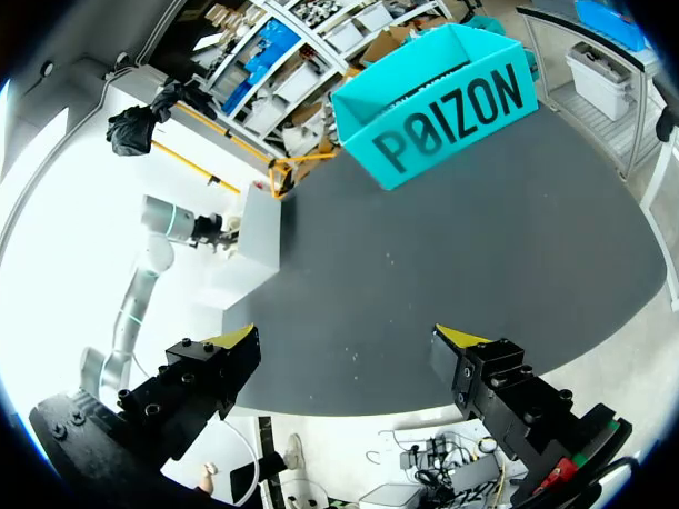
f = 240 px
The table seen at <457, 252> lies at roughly 33.2 cm from the camera.
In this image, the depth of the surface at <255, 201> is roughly 70.2 cm.
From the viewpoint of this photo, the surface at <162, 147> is 116.0 cm away.
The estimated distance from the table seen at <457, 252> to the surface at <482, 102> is 27.3 cm.
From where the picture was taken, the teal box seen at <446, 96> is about 28.9 cm away.
